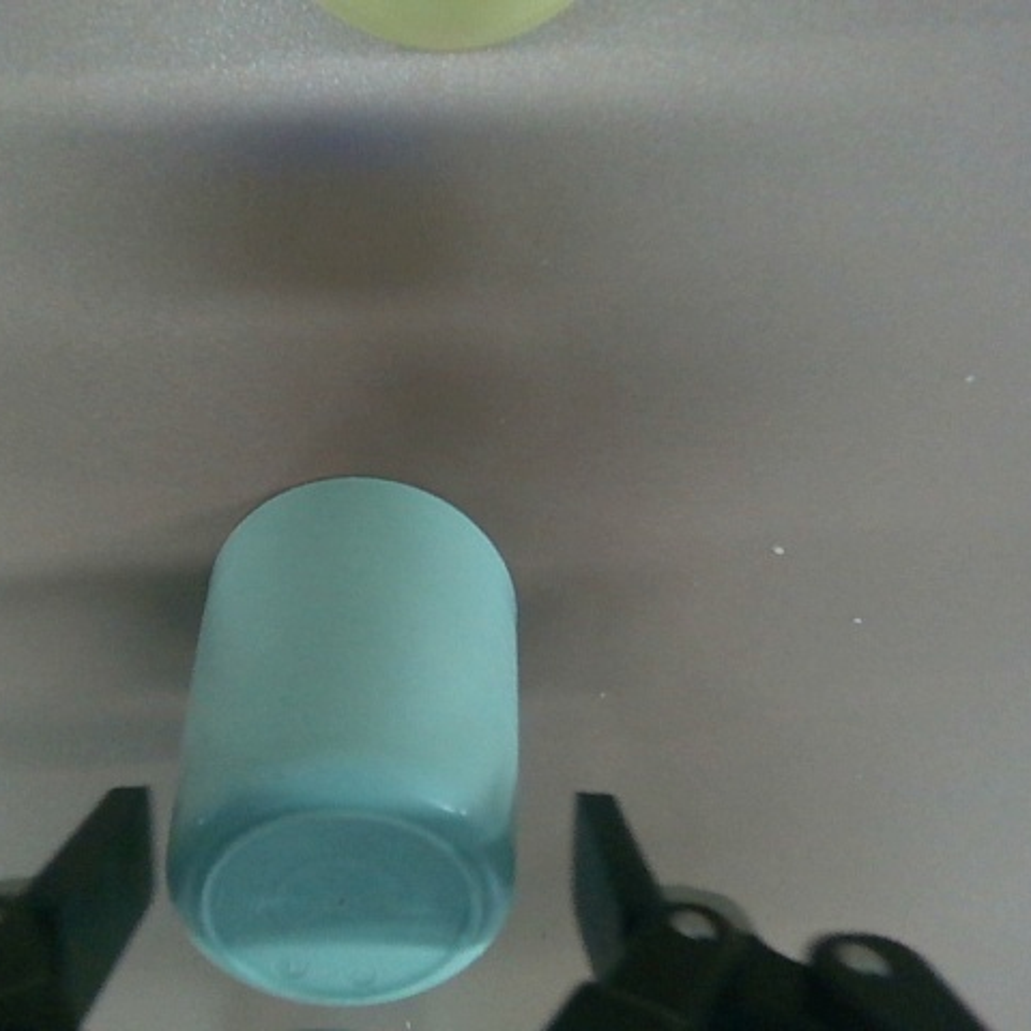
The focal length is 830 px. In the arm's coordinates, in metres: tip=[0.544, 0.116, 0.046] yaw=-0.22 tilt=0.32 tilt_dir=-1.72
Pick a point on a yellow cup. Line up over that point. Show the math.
Yellow cup: pixel (434, 33)
Going straight down, the gripper lands at: (369, 821)
Gap right in the picture ≈ 0.016 m
Gap up in the picture ≈ 0.140 m
Picture right, in the arm's axes = (cos(yaw), sin(yaw)) = (cos(-0.22), sin(-0.22)) = (0.976, -0.218)
Picture up, in the arm's axes = (-sin(yaw), cos(yaw)) = (0.218, 0.976)
Move = gap right × picture right + gap up × picture up = 0.016 × (0.976, -0.218) + 0.140 × (0.218, 0.976) = (0.046, 0.133) m
Target = tip + move = (0.544, 0.116) + (0.046, 0.133) = (0.590, 0.249) m
Length of the move = √(0.046² + 0.133²) = 0.141 m
Lined up to begin with (within 0.02 m)? 0.141 ≥ 0.02, so no
